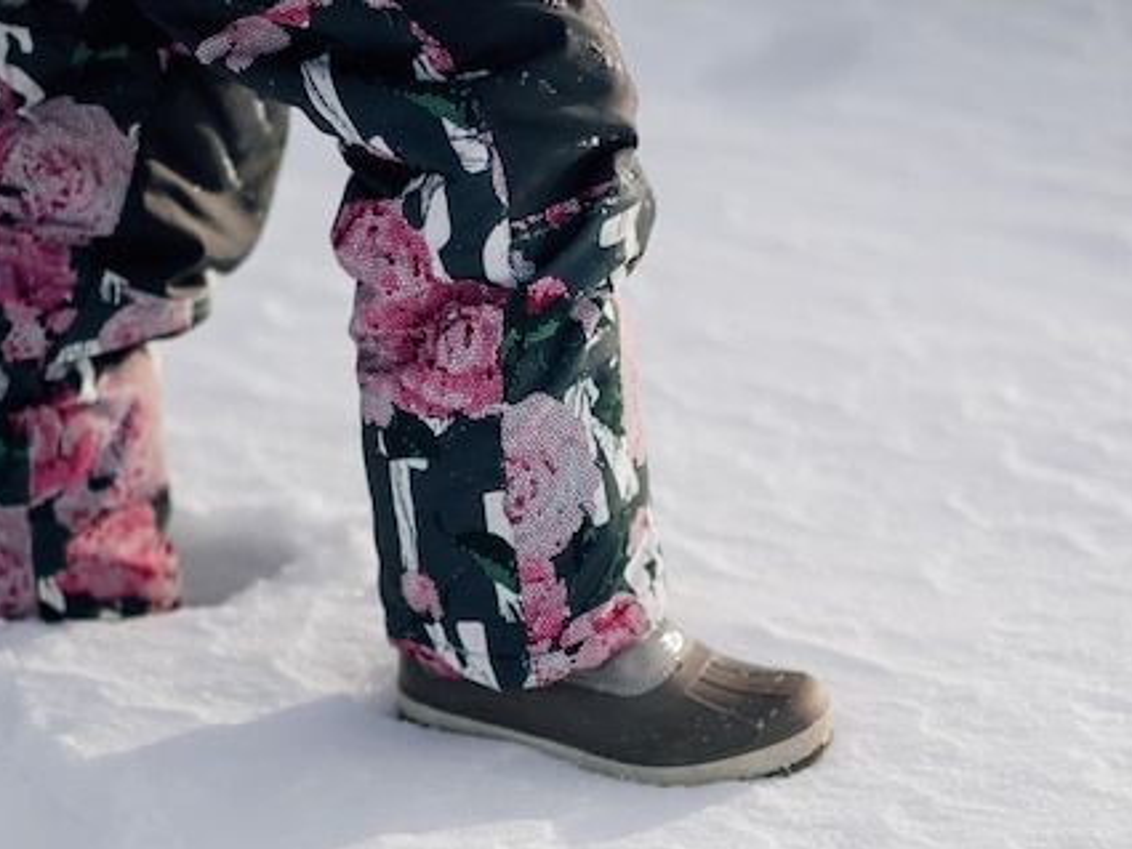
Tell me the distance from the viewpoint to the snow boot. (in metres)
1.56
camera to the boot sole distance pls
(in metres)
1.56
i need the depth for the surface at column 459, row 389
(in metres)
1.50
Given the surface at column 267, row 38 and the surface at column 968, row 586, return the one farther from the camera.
surface at column 968, row 586
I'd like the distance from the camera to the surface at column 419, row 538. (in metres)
1.54
